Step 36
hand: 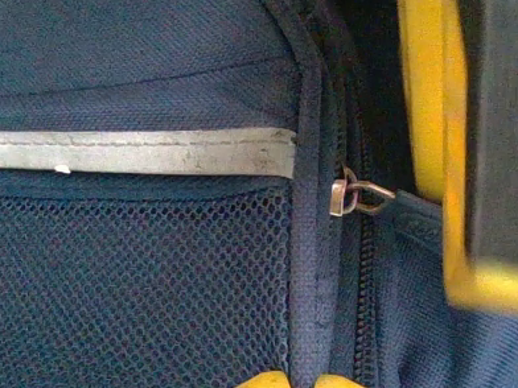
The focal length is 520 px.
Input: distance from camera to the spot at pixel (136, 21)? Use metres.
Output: 0.134
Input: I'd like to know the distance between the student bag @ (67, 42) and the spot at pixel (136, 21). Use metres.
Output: 0.020
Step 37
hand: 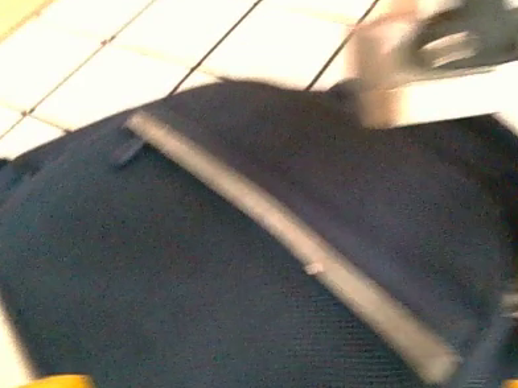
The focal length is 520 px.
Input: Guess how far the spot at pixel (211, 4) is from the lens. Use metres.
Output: 0.494
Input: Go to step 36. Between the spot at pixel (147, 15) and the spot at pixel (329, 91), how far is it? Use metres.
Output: 0.053
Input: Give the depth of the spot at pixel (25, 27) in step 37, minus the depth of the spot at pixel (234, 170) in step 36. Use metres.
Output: 0.405
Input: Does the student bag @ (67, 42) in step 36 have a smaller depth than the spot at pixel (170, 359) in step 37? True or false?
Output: True.
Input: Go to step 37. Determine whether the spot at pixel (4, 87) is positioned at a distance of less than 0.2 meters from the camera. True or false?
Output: False.
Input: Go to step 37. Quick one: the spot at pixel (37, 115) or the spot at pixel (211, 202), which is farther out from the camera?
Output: spot at pixel (37, 115)
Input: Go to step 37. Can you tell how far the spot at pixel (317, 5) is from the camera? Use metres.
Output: 0.467
